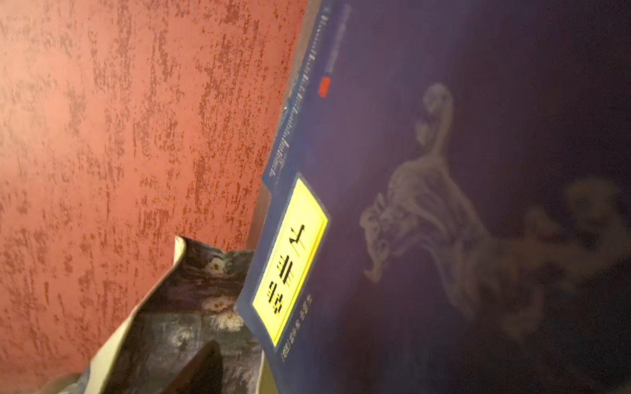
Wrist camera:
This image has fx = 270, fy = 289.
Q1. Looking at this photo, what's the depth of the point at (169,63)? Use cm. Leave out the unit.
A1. 45.4

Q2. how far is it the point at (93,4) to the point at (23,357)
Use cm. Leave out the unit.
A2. 75.1

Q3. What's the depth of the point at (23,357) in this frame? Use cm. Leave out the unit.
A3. 62.2

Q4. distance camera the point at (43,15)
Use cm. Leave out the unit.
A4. 38.3

